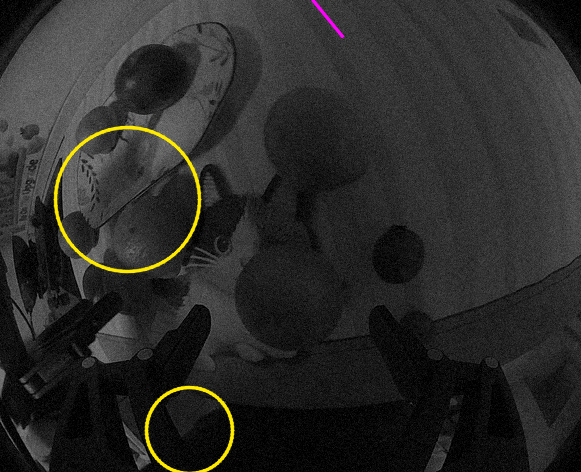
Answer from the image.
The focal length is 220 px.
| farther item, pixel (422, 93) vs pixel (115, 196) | pixel (115, 196) |
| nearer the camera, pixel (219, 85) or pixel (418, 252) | pixel (418, 252) |
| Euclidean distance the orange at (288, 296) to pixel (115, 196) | 23 cm |
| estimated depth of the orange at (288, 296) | 11 cm |
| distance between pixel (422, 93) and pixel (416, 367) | 16 cm |
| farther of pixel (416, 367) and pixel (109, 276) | pixel (109, 276) |
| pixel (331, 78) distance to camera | 12 cm |
